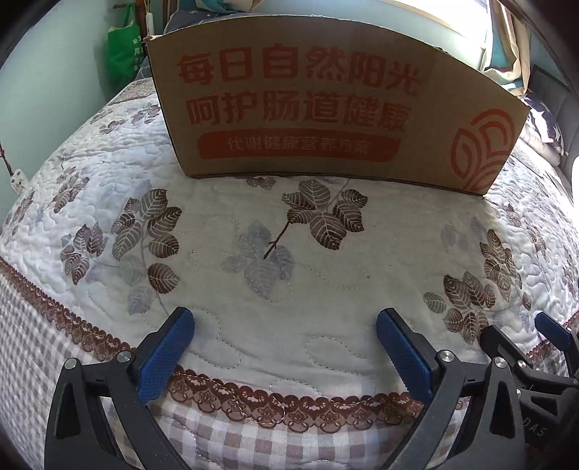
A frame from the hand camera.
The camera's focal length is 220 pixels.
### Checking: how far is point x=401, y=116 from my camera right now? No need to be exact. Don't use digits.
twelve centimetres

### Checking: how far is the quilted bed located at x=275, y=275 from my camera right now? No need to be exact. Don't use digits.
twelve centimetres

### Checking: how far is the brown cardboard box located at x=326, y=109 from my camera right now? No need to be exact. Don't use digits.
twelve centimetres

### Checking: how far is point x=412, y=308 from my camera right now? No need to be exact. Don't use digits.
eleven centimetres

